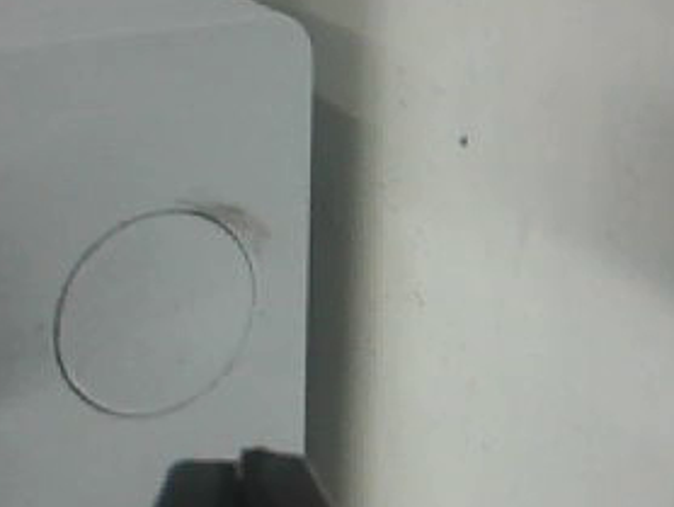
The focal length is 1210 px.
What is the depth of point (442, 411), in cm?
20.7
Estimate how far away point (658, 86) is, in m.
0.151
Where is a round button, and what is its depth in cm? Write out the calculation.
Position in the image: (153, 316)
Opposite edges: (78, 391), (232, 236)
Apparent span = sqrt((232 - 78)^2 + (391 - 236)^2) = 218 px
Actual span ≈ 3.4 cm
Depth = focal length * actual span / apparent span = 1210 * 3.4 / 218 = 18.9 cm
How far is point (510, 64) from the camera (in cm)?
17.6
